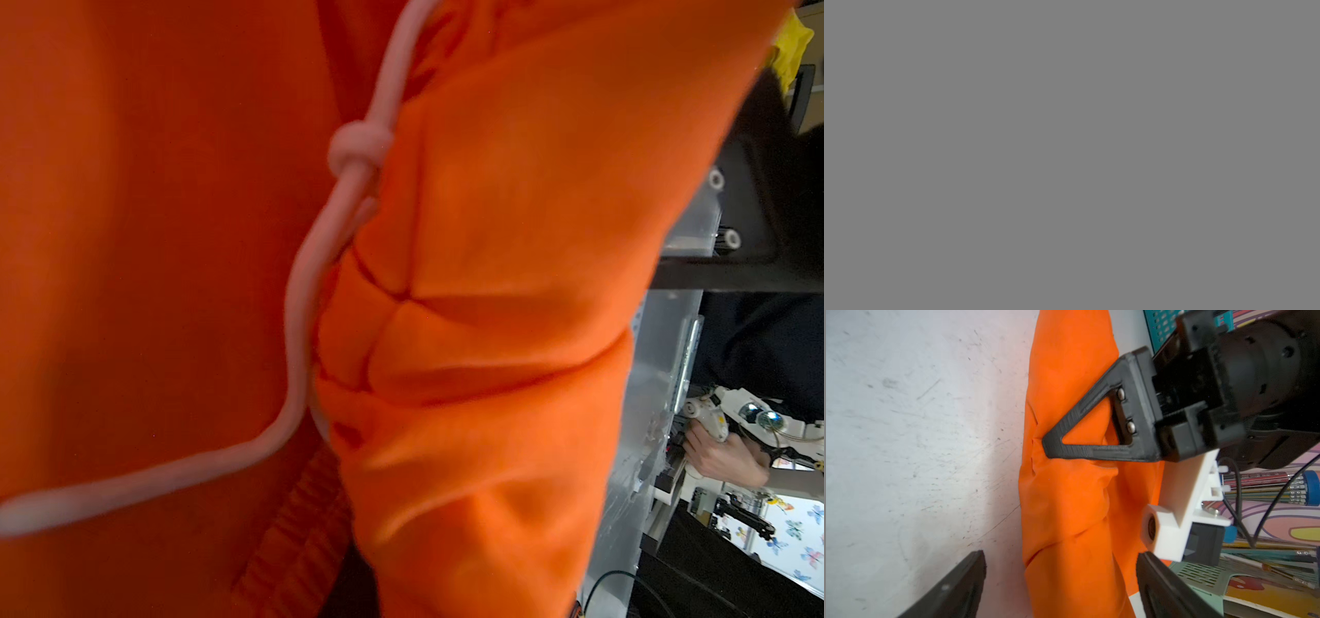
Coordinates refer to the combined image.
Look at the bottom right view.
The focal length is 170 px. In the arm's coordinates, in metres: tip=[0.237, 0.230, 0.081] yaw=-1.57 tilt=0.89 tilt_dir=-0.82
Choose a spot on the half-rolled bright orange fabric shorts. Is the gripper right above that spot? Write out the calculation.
Half-rolled bright orange fabric shorts: at (1067, 513)
Where the gripper would land: (1023, 539)
Gap right in the picture ~ 0.014 m
Gap up in the picture ~ 0.021 m
Picture right, in the arm's axes = (cos(yaw), sin(yaw)) = (cos(-1.57), sin(-1.57)) = (0.001, -1.000)
Picture up, in the arm's axes = (-sin(yaw), cos(yaw)) = (1.000, 0.001)
Move = gap right * picture right + gap up * picture up = 0.014 * (0.001, -1.000) + 0.021 * (1.000, 0.001) = (0.021, -0.014) m
Goal = tip + move = (0.237, 0.230) + (0.021, -0.014) = (0.258, 0.216) m
Length of the move = sqrt(0.021**2 + (-0.014)**2) = 0.025 m
Lined up (within 0.02 m)? 0.025 >= 0.02, so no
